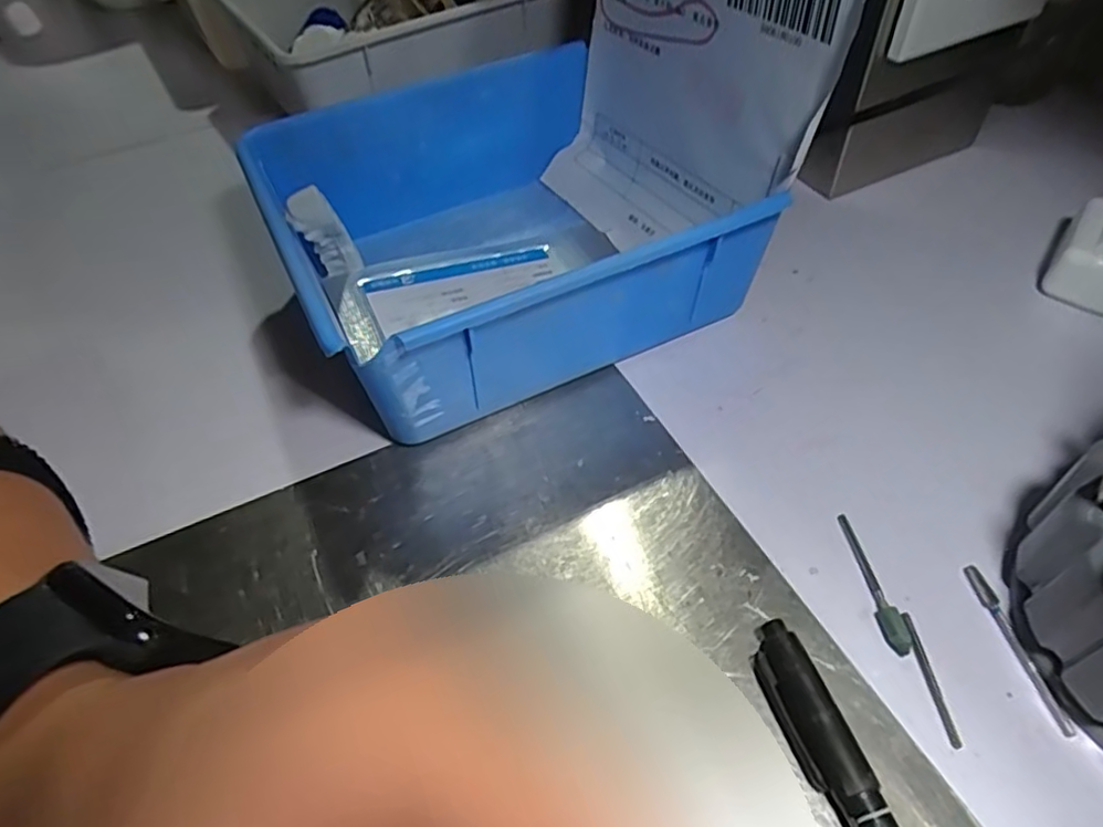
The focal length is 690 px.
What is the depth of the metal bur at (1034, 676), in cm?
19.9
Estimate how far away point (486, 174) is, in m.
0.25
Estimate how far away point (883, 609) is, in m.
0.21
